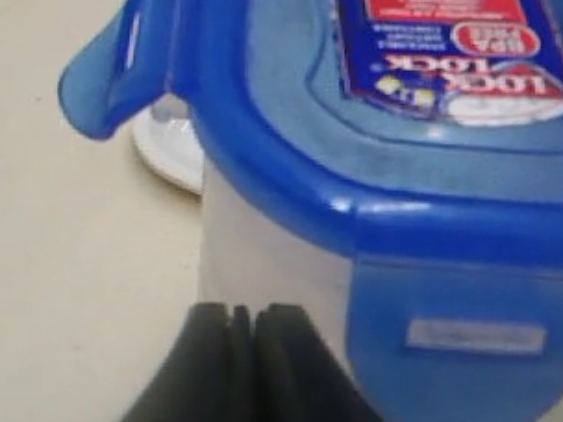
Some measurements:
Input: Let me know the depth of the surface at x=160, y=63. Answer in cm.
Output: around 14.1 centimetres
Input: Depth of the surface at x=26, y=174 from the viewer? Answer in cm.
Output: around 33.9 centimetres
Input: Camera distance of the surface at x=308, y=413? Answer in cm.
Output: around 8.8 centimetres
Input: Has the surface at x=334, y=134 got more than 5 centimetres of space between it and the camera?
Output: yes
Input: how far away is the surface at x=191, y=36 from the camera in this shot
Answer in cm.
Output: around 14.2 centimetres
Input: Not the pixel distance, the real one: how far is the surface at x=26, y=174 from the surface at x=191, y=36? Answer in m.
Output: around 0.213 metres
